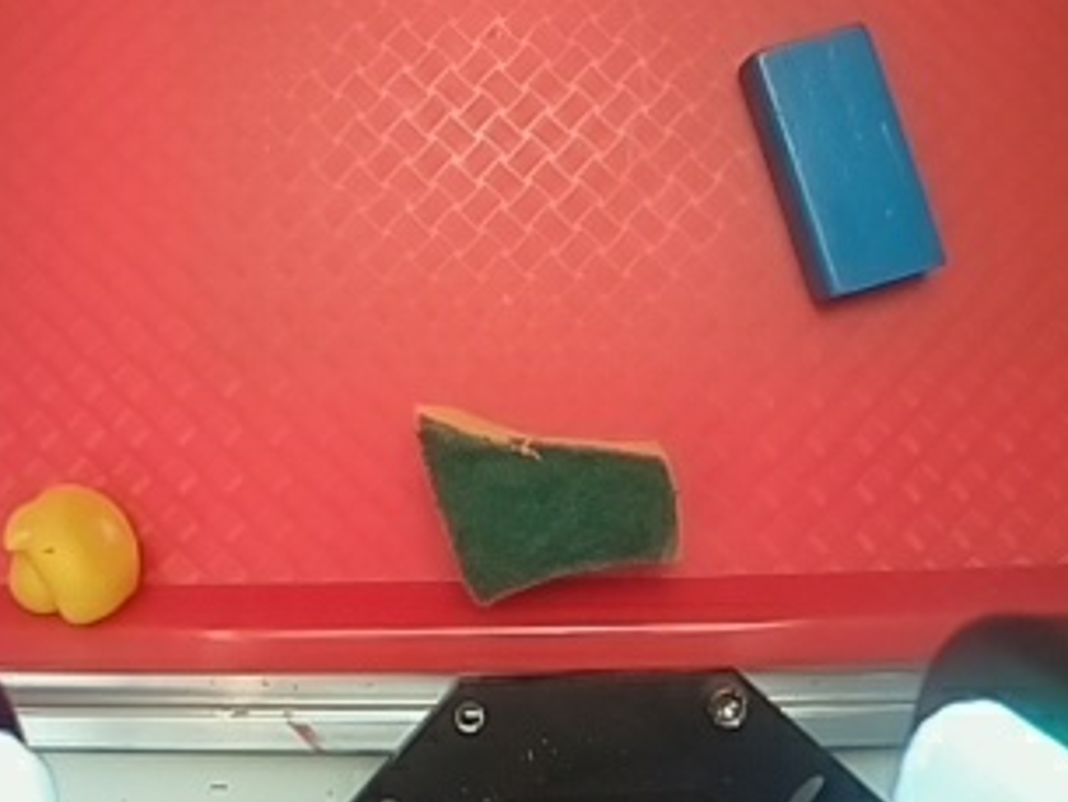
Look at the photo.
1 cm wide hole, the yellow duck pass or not no
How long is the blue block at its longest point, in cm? 6.2
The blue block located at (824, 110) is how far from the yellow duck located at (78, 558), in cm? 20.8
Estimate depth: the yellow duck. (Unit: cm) 26.8
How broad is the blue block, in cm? 3.2
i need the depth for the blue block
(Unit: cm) 28.0
